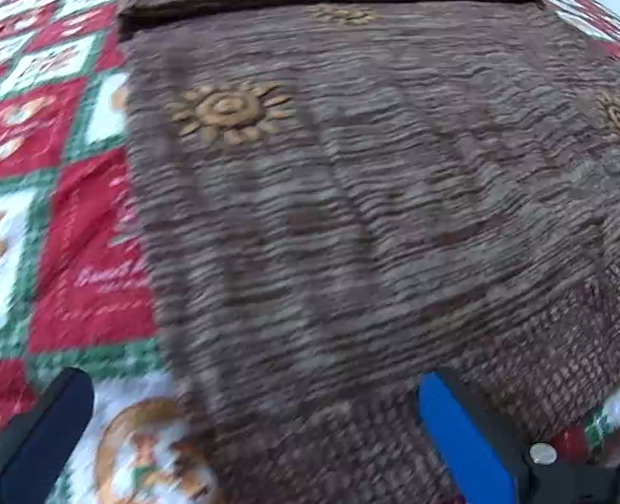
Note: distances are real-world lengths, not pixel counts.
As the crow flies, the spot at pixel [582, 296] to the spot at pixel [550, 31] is 27.9 centimeters.
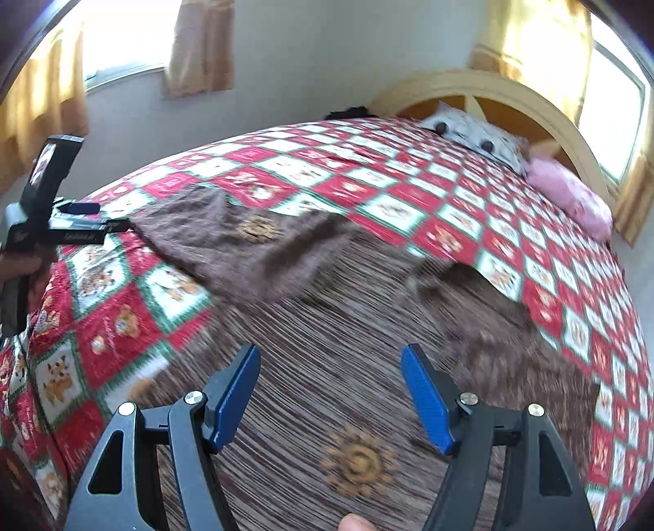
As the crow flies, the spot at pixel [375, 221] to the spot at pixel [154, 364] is 31.6 centimeters.
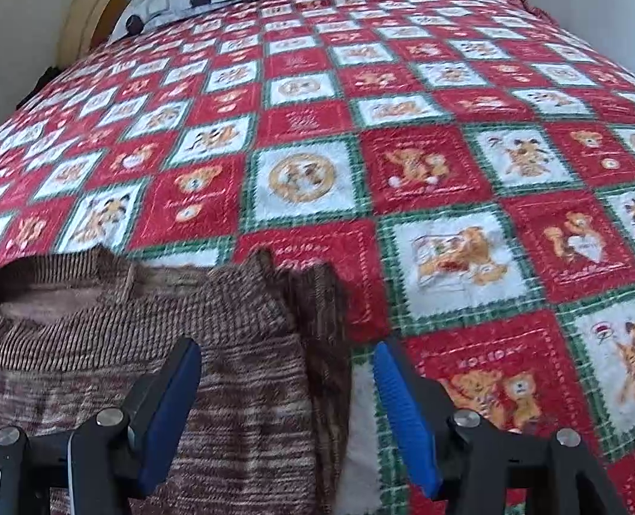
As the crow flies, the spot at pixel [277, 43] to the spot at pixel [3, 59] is 183.3 centimeters.
